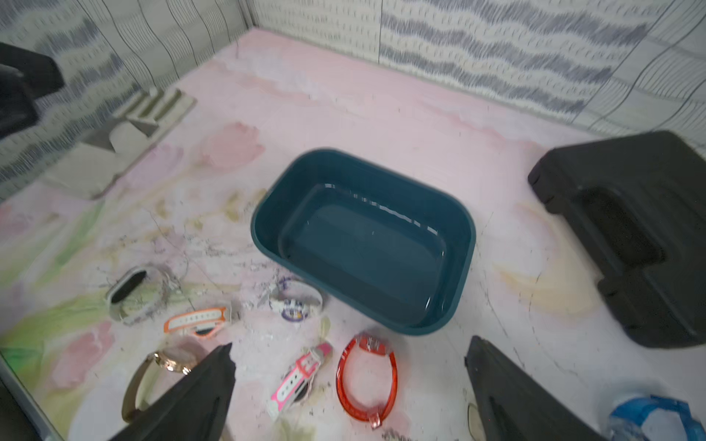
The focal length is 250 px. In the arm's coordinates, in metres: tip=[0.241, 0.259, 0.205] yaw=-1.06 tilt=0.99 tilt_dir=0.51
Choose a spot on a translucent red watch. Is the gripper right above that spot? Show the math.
Translucent red watch: pixel (373, 415)
Where the gripper would land: (350, 366)
Error right in the picture ≈ 0.023 m
Error up in the picture ≈ -0.040 m
Picture right, in the arm's axes = (cos(yaw), sin(yaw)) = (cos(-1.06), sin(-1.06)) = (0.489, -0.872)
Picture up, in the arm's axes = (-sin(yaw), cos(yaw)) = (0.872, 0.489)
Move = error right × picture right + error up × picture up = 0.023 × (0.489, -0.872) + (-0.040) × (0.872, 0.489) = (-0.024, -0.040) m
New position = tip + move = (0.241, 0.259) + (-0.024, -0.040) = (0.217, 0.219) m
Distance to move = √((-0.024)² + (-0.040)²) = 0.047 m
Lined up (within 0.02 m)? 0.047 ≥ 0.02, so no
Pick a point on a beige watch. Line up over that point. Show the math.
Beige watch: pixel (173, 359)
Where the gripper would land: (350, 366)
Error right in the picture ≈ -0.202 m
Error up in the picture ≈ 0.006 m
Picture right, in the arm's axes = (cos(yaw), sin(yaw)) = (cos(-1.06), sin(-1.06)) = (0.489, -0.872)
Picture up, in the arm's axes = (-sin(yaw), cos(yaw)) = (0.872, 0.489)
Move = error right × picture right + error up × picture up = -0.202 × (0.489, -0.872) + 0.006 × (0.872, 0.489) = (-0.094, 0.179) m
New position = tip + move = (0.241, 0.259) + (-0.094, 0.179) = (0.147, 0.438) m
Distance to move = √((-0.094)² + 0.179²) = 0.202 m
Lined up already (within 0.02 m)? 0.202 ≥ 0.02, so no
